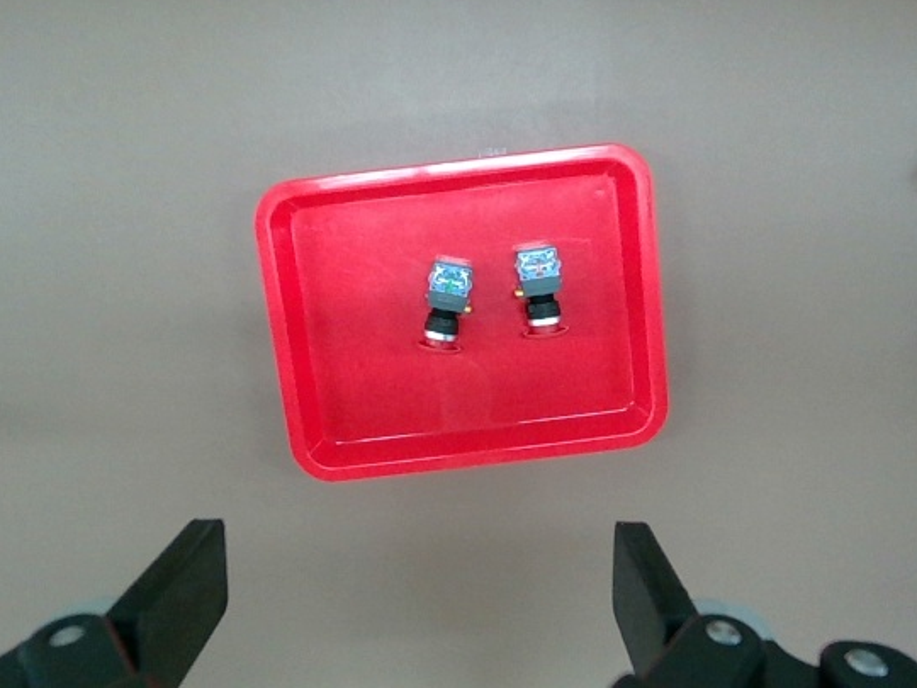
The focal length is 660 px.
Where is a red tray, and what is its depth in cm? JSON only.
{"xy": [377, 406], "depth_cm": 59.7}
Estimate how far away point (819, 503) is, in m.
0.62
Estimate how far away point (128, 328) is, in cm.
58.4
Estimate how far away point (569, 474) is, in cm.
60.9
